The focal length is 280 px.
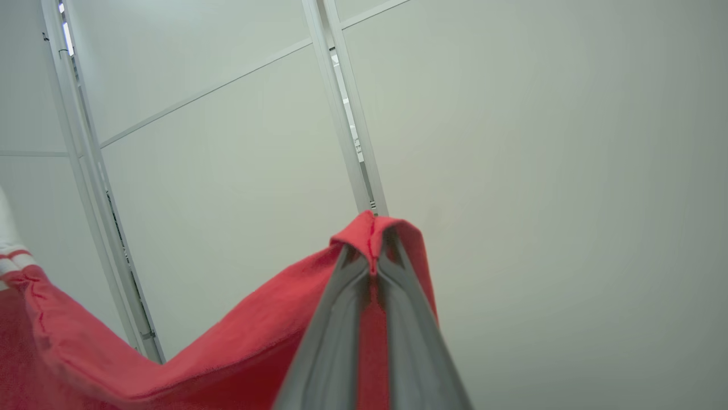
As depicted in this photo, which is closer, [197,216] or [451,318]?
[451,318]

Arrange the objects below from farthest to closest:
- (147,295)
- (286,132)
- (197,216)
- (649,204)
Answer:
(147,295)
(197,216)
(286,132)
(649,204)

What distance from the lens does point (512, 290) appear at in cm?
68.8

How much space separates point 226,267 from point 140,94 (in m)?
0.671

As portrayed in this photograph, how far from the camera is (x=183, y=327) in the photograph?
1027 mm

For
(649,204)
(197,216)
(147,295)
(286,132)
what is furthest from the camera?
(147,295)

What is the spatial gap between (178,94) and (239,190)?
38.4cm

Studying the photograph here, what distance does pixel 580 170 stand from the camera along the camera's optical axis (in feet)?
2.021

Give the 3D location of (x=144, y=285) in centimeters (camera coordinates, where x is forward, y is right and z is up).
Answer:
(105.4, -83.1, -31.1)

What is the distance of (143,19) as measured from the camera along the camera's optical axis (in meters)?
0.905

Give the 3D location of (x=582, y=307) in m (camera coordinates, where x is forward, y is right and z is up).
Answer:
(0.641, 0.515, -0.243)

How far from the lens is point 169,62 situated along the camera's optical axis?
89.8 cm

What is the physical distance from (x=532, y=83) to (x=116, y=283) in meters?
1.484

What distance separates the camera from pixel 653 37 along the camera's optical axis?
541mm

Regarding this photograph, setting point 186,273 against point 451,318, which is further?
point 186,273

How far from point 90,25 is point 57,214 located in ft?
2.296

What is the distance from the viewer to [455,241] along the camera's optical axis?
71.9cm

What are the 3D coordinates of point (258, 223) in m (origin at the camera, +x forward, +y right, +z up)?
(0.878, -0.323, -0.062)

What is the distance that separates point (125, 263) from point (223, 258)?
460 mm

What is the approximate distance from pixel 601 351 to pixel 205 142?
1225mm

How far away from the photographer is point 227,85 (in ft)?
2.800

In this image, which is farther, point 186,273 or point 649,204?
point 186,273

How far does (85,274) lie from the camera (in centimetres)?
96.6
